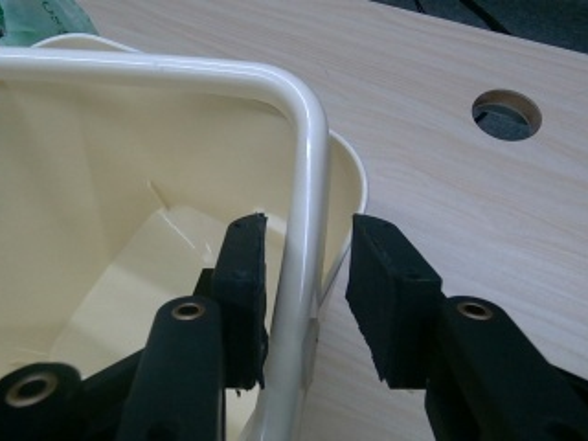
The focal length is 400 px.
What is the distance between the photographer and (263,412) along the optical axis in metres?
0.081

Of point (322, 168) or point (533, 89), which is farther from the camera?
point (533, 89)

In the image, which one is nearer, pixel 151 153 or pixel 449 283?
pixel 151 153

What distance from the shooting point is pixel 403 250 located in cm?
8.6

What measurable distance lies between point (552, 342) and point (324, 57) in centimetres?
26.7

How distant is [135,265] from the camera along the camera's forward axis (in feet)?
0.869

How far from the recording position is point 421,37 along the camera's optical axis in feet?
1.145

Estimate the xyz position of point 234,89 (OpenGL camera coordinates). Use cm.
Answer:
(-2.1, 4.5, -13.6)

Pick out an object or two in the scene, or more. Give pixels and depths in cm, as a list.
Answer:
- bin (52, 212): 21.4 cm

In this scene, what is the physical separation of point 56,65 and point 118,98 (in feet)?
0.161

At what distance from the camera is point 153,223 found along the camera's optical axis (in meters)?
0.277

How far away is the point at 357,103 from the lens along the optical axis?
321mm

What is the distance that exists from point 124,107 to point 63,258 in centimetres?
9.9

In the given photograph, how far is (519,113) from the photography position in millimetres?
321

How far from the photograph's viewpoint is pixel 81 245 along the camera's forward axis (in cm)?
24.0

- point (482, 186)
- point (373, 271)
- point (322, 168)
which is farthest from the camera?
point (482, 186)

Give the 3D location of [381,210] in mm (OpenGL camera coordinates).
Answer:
(60, 7, -280)

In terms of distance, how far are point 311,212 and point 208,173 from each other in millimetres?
149
